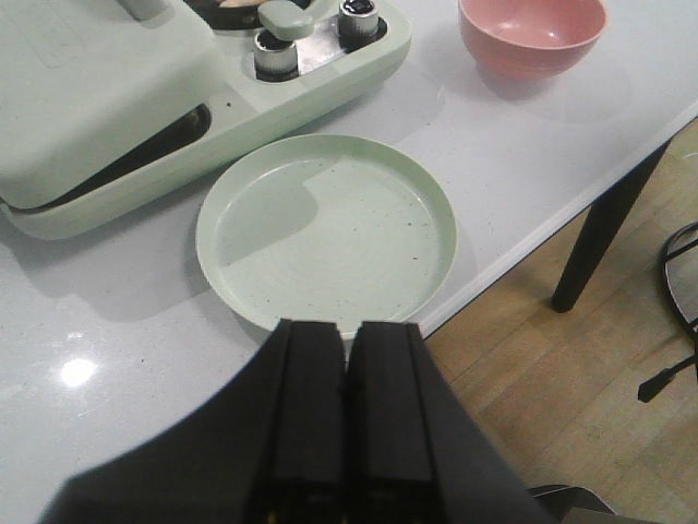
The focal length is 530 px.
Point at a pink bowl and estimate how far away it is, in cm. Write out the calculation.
Location: (539, 48)
Edges: (464, 39), (596, 39)
Size in pixels = 596 - 464 = 132 px
Actual size ≈ 11.0 cm
Depth = focal length * actual size / size in pixels = 530 * 11.0 / 132 = 44.2 cm
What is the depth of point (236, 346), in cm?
34.5
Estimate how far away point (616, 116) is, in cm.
49.3
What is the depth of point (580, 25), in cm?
51.7
